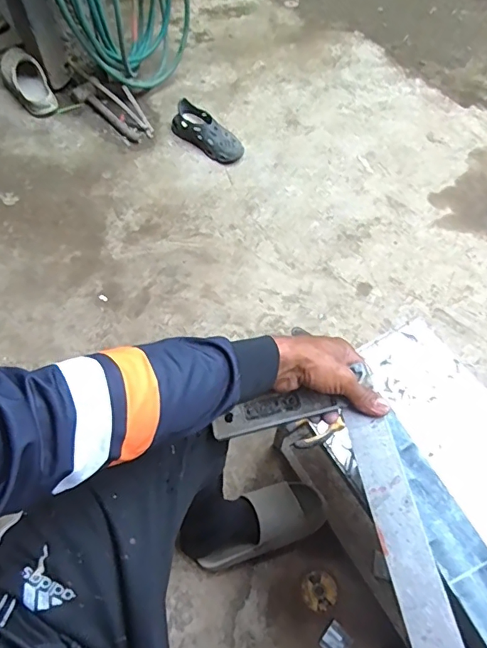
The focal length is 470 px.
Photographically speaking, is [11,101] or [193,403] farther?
[11,101]

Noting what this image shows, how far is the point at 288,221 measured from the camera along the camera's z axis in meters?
1.410

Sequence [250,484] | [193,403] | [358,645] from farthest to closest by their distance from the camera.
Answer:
[250,484] → [358,645] → [193,403]

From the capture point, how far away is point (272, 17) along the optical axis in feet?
6.820

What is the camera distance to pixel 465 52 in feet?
6.407

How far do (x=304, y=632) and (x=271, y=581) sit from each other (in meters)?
0.102

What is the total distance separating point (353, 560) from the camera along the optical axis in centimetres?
95.5

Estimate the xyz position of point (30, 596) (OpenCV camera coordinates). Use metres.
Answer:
(-0.193, 0.247, 0.423)

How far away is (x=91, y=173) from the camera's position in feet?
4.769

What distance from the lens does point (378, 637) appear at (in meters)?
0.851

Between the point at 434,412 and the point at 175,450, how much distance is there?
18.60 inches

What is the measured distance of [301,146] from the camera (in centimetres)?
159.5

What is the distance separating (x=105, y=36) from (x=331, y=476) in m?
1.572

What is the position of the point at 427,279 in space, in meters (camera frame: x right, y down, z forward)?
(0.515, -0.125, 1.306)

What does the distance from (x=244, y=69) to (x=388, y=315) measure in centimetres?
122.6

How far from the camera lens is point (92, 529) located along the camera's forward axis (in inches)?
17.81

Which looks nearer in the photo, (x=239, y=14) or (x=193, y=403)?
(x=193, y=403)

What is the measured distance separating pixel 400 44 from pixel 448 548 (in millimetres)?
2170

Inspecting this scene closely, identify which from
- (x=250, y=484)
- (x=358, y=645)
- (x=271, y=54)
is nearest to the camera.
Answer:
(x=358, y=645)

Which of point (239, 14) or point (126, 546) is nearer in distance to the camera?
point (126, 546)

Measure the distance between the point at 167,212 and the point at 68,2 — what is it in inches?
27.97

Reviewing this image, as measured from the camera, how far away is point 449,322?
48.27 inches

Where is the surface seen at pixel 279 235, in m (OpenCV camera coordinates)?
(0.106, -0.260, 1.376)
